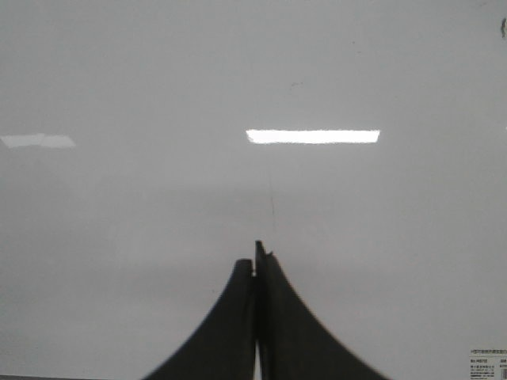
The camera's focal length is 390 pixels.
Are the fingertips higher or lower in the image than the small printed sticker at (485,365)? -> The fingertips are higher in the image.
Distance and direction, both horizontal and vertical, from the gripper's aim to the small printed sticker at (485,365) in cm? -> Approximately 18.5 centimetres to the right and 18.0 centimetres down.
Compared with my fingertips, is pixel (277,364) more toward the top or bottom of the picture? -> Pixel (277,364) is closer to the bottom edge than the fingertips.
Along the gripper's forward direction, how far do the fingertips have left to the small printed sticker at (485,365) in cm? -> 14.8 centimetres or so.
